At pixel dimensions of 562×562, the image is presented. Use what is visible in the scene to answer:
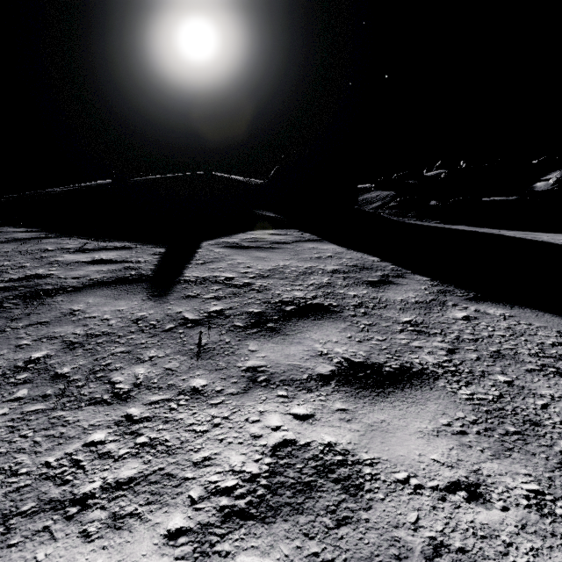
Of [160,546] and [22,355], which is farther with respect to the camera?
[22,355]

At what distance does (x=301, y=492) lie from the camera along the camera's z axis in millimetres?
1010

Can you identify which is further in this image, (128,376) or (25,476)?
(128,376)

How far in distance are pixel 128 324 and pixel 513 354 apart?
2992mm

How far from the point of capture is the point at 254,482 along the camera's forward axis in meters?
1.04

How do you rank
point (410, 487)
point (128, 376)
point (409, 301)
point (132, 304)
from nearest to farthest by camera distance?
point (410, 487), point (128, 376), point (132, 304), point (409, 301)

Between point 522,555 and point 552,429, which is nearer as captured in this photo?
point 522,555

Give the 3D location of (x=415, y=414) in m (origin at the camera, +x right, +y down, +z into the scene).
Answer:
(0.70, 0.69, 1.46)

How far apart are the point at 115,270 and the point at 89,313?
4.46ft

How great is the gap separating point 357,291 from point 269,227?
5.58 meters

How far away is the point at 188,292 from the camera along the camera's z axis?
3072 millimetres

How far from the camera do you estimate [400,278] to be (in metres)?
3.78

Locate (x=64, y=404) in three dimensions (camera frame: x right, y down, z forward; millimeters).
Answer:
(-1193, 680, 1549)

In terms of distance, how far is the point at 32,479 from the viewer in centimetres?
107

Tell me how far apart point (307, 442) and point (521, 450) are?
944mm

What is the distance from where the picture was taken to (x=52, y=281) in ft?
11.1

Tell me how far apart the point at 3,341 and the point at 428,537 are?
114 inches

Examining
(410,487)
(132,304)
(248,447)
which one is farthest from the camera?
(132,304)

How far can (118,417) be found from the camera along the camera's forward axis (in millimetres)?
1425

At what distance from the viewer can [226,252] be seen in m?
5.03

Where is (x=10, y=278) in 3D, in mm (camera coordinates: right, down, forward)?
(-3369, -27, 3506)

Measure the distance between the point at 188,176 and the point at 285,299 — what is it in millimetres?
14516

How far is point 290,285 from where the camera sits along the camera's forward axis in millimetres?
3383
